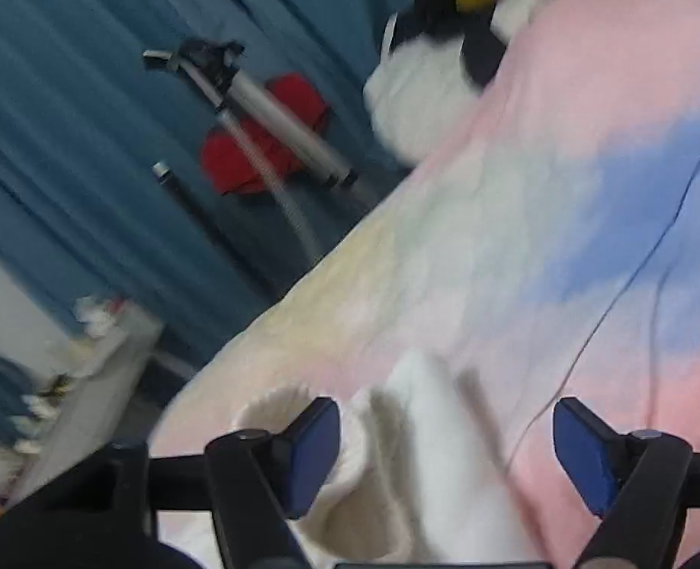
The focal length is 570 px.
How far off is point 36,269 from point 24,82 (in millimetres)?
760

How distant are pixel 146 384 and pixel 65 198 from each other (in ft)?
2.87

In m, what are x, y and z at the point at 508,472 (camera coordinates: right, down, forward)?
(0.081, 0.100, 0.281)

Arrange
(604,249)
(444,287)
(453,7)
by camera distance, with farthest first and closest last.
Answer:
(453,7) → (444,287) → (604,249)

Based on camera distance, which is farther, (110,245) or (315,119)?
(110,245)

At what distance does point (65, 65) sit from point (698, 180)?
1.94 m

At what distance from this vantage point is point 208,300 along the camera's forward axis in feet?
7.04

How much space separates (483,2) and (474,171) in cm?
79.6

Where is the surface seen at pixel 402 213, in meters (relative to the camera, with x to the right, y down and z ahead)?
(0.058, -0.079, 0.638)

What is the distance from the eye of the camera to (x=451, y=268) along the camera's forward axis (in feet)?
1.59

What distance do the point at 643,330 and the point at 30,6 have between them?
2.04 meters

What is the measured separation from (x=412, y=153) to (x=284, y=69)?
0.71 meters

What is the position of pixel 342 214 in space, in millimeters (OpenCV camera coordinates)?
(-25, -217, 1779)

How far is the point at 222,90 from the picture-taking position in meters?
1.48

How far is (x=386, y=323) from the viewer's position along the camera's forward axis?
52.4cm

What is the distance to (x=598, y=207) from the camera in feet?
1.21

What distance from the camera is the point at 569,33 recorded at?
1.619 feet

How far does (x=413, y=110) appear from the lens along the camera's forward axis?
3.932 feet

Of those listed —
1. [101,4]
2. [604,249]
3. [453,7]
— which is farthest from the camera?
[101,4]

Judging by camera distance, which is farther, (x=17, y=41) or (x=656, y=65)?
(x=17, y=41)

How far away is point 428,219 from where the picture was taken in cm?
57.2

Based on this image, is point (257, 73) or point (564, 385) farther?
point (257, 73)

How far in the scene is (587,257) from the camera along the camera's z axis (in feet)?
1.15
